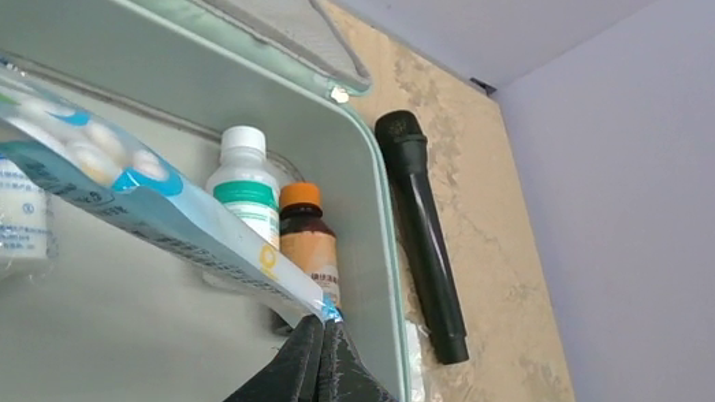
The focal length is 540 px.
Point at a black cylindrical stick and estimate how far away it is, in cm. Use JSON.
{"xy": [420, 234], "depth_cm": 47.4}
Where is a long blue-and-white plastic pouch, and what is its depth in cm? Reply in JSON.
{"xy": [112, 172], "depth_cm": 9.7}
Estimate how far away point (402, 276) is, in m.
0.480
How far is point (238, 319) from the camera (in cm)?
33.0
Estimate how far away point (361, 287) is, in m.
0.344
